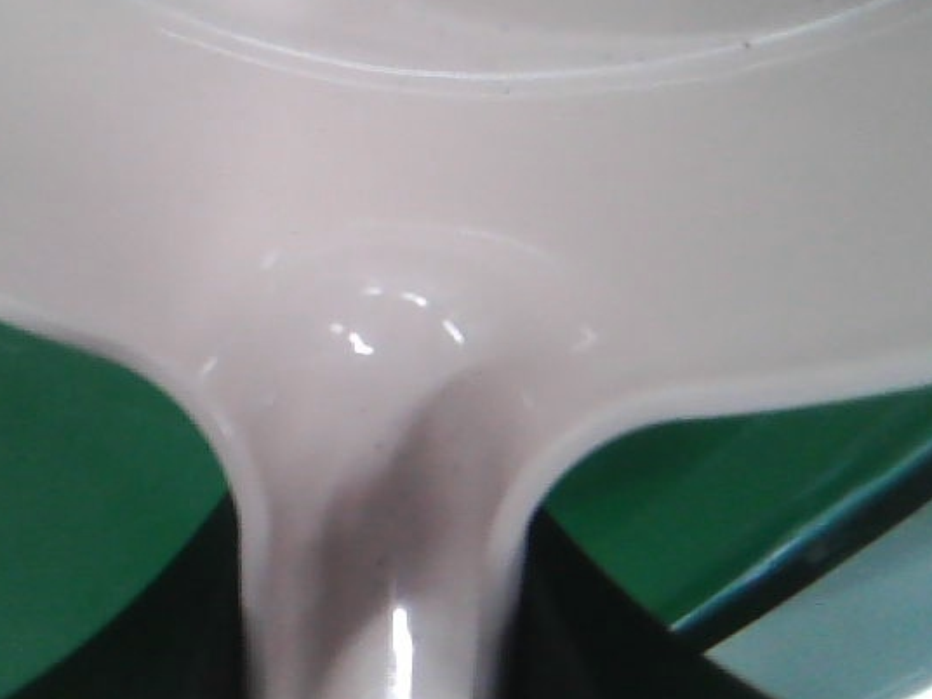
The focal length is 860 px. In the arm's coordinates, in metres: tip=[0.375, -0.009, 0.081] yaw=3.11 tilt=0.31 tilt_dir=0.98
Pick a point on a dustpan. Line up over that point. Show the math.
Dustpan: pixel (366, 637)
Where the gripper would land: (378, 532)
Gap right in the image ≈ 0.002 m
Gap up in the image ≈ 0.007 m, after correcting for the viewing angle (in raw pixels, the point is below the landing spot)
Image right, in the arm's axes = (cos(yaw), sin(yaw)) = (cos(3.11), sin(3.11)) = (-1.000, 0.032)
Image up, in the arm's axes = (-sin(yaw), cos(yaw)) = (-0.032, -1.000)
Move = gap right · image right + gap up · image up = 0.002 · (-1.000, 0.032) + 0.007 · (-0.032, -1.000) = (-0.002, -0.007) m
New position = tip + move = (0.375, -0.009) + (-0.002, -0.007) = (0.373, -0.016) m
Length of the move = √((-0.002)² + (-0.007)²) = 0.007 m
Lined up before moving (within 0.02 m)? 0.007 < 0.02, so yes
